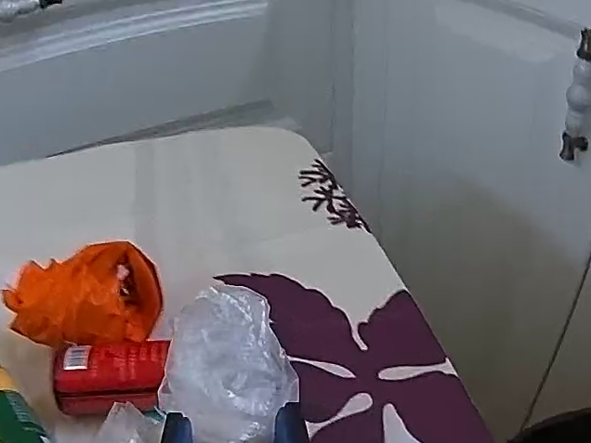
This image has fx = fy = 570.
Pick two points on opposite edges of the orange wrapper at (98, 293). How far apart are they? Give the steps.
Actual span ≈ 6.0 cm
Opposite edges: (3, 300), (160, 289)
Apparent span = √((160 − 3)² + (300 − 289)²) = 157 px
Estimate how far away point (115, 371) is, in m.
0.180
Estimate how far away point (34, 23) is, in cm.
52.3
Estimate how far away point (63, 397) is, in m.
0.179
